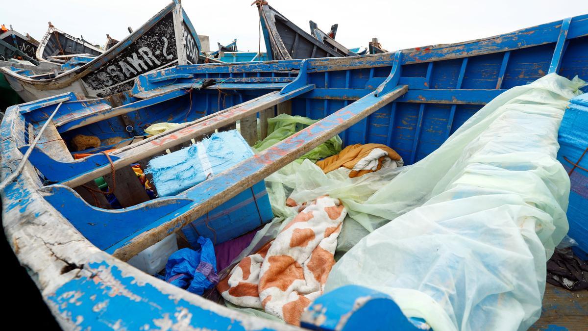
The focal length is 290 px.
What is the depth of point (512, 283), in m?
0.739
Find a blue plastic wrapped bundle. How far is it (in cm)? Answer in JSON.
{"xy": [197, 162], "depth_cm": 156.6}
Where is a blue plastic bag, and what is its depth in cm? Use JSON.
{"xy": [193, 268], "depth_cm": 153.4}
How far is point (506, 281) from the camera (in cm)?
74.1
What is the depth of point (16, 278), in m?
0.972
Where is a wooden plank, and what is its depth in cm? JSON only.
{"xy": [253, 170], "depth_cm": 128.8}
